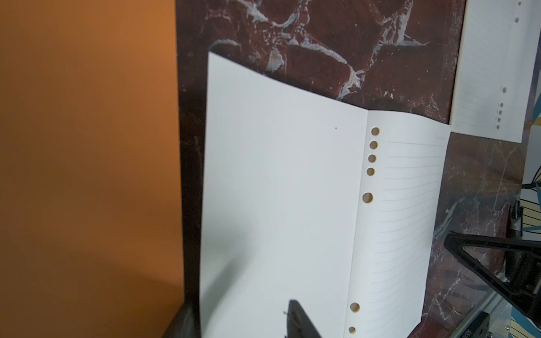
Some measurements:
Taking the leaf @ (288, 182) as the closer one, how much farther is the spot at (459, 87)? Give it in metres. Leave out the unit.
0.15
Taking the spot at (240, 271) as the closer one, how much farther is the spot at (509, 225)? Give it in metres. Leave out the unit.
0.39
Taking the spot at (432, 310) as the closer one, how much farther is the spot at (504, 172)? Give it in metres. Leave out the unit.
0.12
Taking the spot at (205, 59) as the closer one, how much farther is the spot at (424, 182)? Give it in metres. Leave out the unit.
0.15
